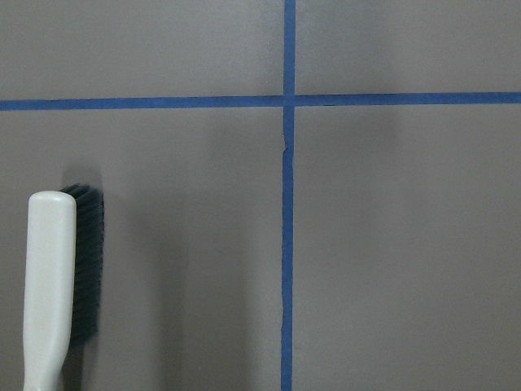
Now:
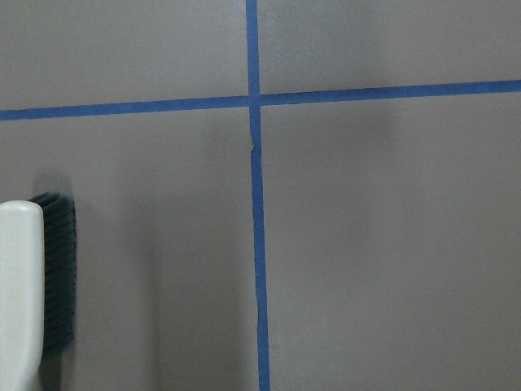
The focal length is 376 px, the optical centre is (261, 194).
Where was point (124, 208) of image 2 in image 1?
[153, 203]
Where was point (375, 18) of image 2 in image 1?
[414, 23]
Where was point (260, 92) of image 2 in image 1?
[295, 92]
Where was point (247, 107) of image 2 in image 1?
[281, 107]
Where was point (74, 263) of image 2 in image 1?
[101, 255]
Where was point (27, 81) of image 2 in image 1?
[60, 72]
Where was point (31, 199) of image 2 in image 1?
[62, 190]
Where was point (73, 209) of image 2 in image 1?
[102, 202]
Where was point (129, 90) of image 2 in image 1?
[163, 85]
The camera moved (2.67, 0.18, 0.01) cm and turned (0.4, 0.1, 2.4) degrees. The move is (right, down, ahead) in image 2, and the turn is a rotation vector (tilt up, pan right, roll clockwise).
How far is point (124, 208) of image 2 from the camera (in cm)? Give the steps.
In image 1: (153, 203)
Lens distortion: small
With the camera's turn undone = (153, 203) rotated by (-0.4, -0.1, -2.4) degrees = (153, 210)
Parallax in x = 153 − 124 = 29 px
Pixels from centre = 153 − 261 = -108 px
Depth = (focal length × move right − pixels from centre × move ahead) / parallax = (376 × 2.67 − (-108) × 0.01) / 29 = (1003.92 − (-1.08)) / 29 = 1005 / 29 = 34.7 cm
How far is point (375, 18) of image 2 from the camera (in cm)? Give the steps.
In image 1: (414, 23)
Lens distortion: small
With the camera's turn undone = (414, 23) rotated by (-0.4, -0.1, -2.4) degrees = (406, 20)
Parallax in x = 406 − 375 = 31 px
Pixels from centre = 406 − 261 = 145 px
Depth = (focal length × move right − pixels from centre × move ahead) / parallax = (376 × 2.67 − 145 × 0.01) / 31 = (1003.92 − 1.45) / 31 = 1002.47 / 31 = 32.3 cm
